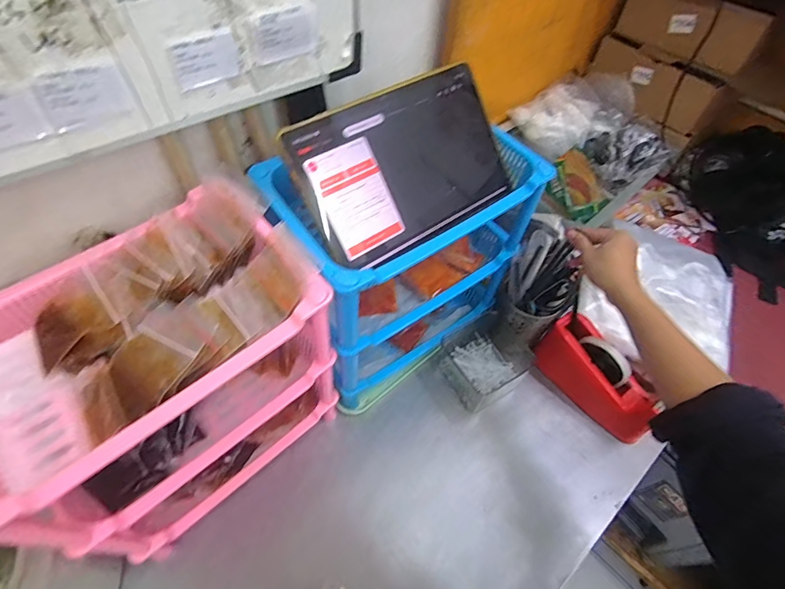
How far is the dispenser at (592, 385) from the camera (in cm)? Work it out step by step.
Edges: (549, 330), (649, 431)
True span ~ 22.3 cm
Apparent span = sqrt((649 - 549)**2 + (431 - 330)**2) = 142 px
Focal length ~ 430 px
Distance from the camera = focal length * true span / apparent span = 430 * 22.3 / 142 = 67.5 cm
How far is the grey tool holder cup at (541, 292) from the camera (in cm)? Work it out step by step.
Edges: (563, 219), (506, 353)
True span ~ 22.7 cm
Apparent span = sqrt((563 - 506)**2 + (353 - 219)**2) = 146 px
Distance from the camera = focal length * true span / apparent span = 430 * 22.7 / 146 = 66.9 cm
